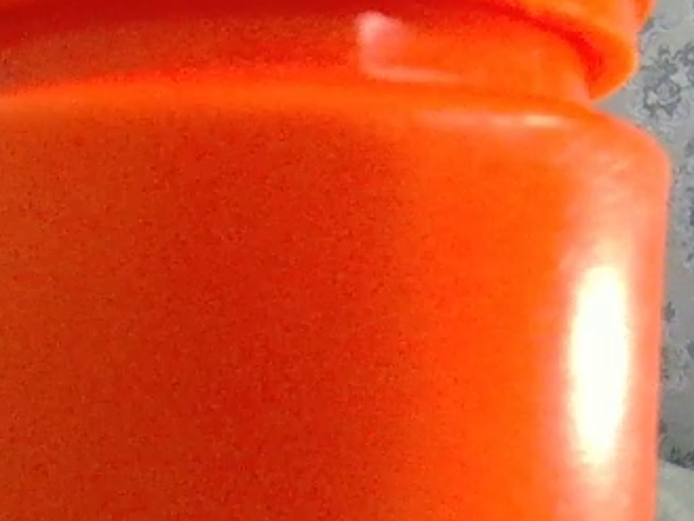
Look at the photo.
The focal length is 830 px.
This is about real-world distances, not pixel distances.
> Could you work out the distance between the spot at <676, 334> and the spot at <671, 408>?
Around 5.6 centimetres, point to point.
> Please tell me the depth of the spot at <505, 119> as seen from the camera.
That's 4.6 centimetres.
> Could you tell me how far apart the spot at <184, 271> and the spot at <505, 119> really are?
The distance is about 1.9 centimetres.
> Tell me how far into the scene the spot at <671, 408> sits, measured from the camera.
The depth is 63.0 centimetres.
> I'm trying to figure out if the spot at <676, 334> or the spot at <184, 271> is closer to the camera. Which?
Closer: the spot at <184, 271>
